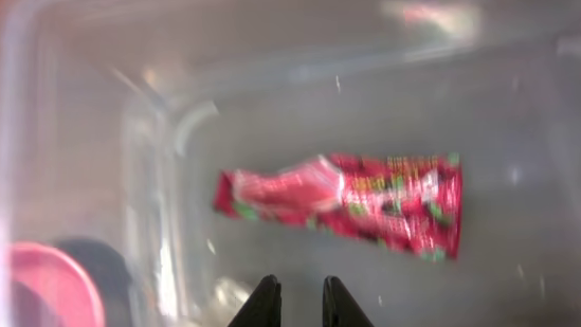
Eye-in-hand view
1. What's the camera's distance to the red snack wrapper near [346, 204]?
Looks like 18.5 centimetres.
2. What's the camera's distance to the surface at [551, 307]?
Looks like 17.7 centimetres.
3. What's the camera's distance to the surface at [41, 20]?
Looks like 24.0 centimetres.
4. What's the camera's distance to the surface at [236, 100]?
Looks like 21.3 centimetres.
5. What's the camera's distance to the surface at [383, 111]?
Looks like 20.3 centimetres.
